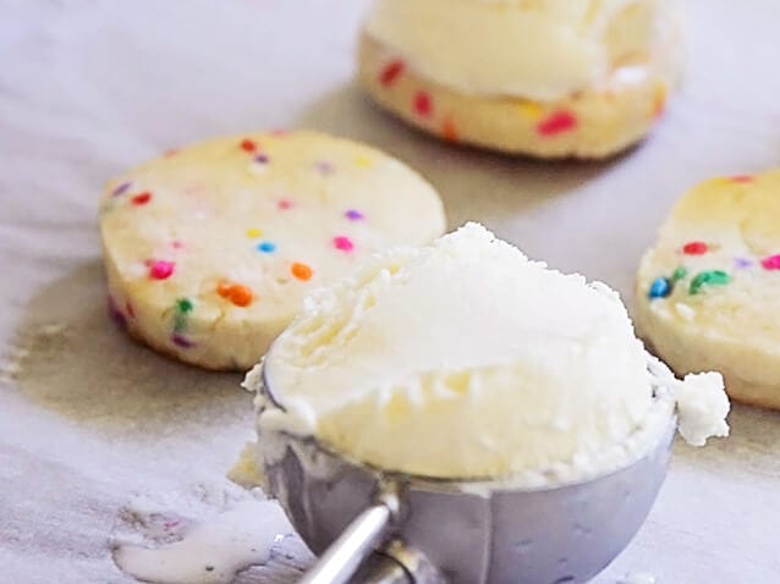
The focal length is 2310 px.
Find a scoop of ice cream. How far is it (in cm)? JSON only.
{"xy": [472, 367], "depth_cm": 27.2}
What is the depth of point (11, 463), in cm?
31.4
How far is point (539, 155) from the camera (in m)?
0.387
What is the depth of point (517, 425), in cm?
27.1
